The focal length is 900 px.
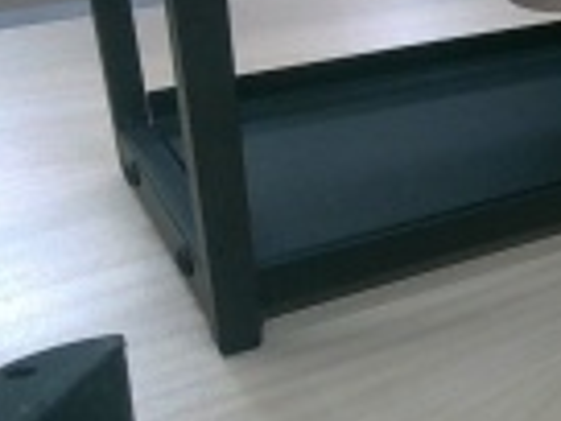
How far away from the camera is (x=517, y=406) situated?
18.4cm

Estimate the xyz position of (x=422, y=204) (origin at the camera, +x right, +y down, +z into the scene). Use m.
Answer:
(0.040, -0.002, 0.248)

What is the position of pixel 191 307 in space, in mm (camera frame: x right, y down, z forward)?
(-21, 24, 230)

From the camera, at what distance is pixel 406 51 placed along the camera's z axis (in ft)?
1.069

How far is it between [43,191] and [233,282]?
0.109 m

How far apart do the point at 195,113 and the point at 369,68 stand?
15.1 centimetres

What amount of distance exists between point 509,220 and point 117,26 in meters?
0.121

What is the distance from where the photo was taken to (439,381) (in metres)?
0.194

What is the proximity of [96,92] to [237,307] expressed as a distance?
0.177 meters

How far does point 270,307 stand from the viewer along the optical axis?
0.728 feet

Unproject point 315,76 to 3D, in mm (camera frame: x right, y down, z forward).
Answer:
(13, -46, 319)

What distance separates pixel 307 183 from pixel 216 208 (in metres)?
0.071

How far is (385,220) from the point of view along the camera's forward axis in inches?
9.48

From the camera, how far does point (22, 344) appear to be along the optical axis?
22.2 cm

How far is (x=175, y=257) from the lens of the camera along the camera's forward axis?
0.777 feet

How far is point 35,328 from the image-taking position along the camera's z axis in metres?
0.228

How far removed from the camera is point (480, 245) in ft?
0.779

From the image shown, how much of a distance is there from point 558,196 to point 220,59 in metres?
0.108
